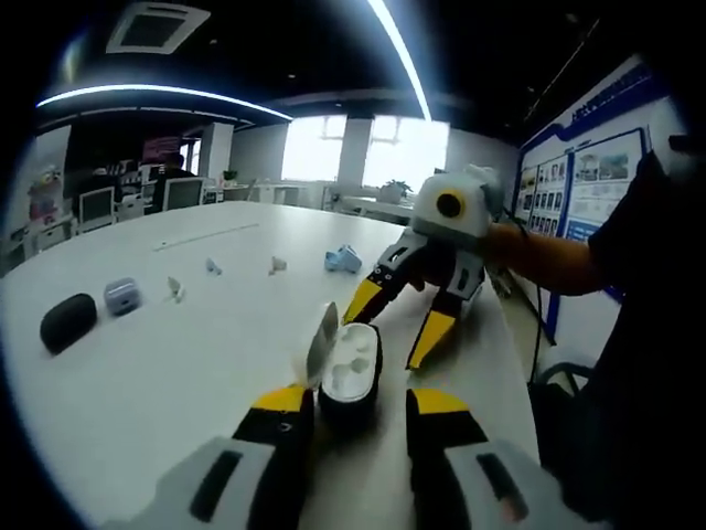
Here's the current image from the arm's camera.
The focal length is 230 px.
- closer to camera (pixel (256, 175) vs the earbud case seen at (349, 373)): The earbud case seen at (349, 373)
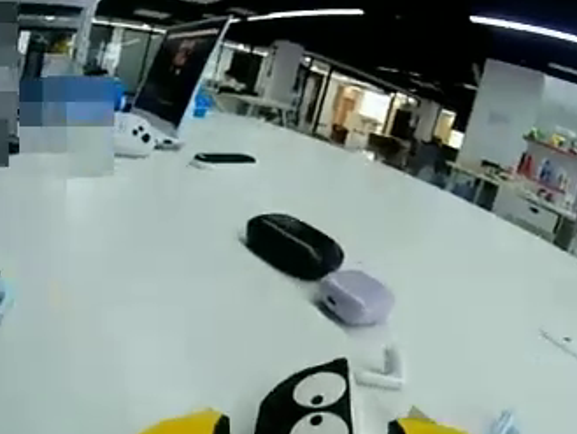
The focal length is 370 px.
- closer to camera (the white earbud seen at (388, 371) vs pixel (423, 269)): The white earbud seen at (388, 371)
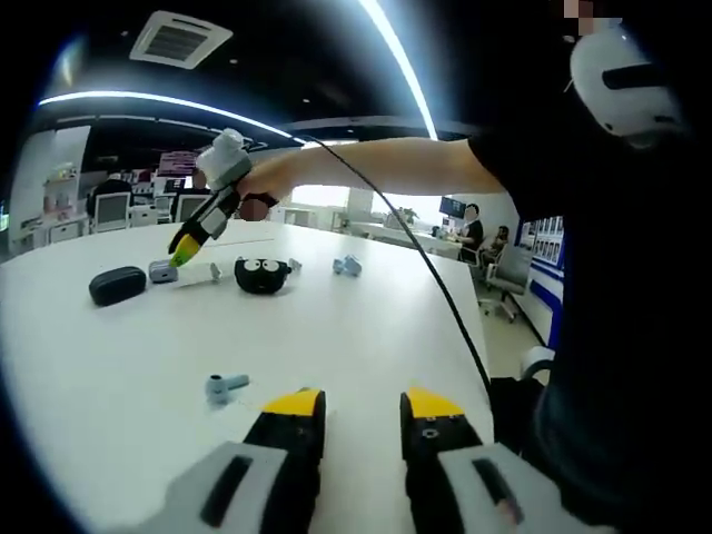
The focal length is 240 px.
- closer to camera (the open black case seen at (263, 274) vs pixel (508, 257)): The open black case seen at (263, 274)
